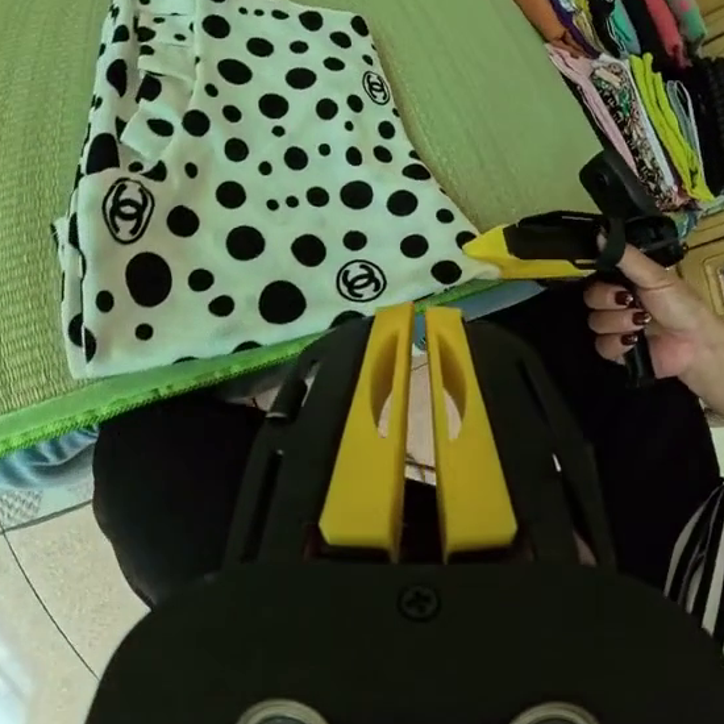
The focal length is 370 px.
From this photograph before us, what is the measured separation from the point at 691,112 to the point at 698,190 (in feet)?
2.393

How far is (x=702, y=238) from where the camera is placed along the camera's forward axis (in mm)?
1607

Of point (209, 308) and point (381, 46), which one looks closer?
point (209, 308)

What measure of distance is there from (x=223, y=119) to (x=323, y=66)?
0.624ft

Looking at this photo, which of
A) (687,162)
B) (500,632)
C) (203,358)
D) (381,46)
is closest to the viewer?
(500,632)

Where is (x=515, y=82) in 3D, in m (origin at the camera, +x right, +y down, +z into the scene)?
(0.385, -0.735, 0.743)

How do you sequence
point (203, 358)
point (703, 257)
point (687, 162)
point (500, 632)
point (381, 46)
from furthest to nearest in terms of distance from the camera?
point (703, 257), point (687, 162), point (381, 46), point (203, 358), point (500, 632)

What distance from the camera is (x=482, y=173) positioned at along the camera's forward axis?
616 millimetres

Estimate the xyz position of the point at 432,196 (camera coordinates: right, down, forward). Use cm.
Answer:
(10.1, -24.5, 50.8)

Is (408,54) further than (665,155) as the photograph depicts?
No

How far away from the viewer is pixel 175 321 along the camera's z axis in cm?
35.9

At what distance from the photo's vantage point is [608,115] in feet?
2.977

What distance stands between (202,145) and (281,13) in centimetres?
29.5

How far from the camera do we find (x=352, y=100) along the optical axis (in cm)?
47.3

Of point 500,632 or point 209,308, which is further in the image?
point 209,308

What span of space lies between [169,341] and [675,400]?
84.9cm

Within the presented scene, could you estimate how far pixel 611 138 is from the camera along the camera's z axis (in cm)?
92.7

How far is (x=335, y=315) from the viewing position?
42.6cm

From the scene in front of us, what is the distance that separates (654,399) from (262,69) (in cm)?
89.5

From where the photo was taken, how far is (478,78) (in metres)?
0.666

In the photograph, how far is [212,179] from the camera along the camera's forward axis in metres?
0.391

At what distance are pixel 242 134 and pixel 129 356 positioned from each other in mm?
299

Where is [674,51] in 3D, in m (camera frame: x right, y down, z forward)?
(1.462, -1.480, 0.938)
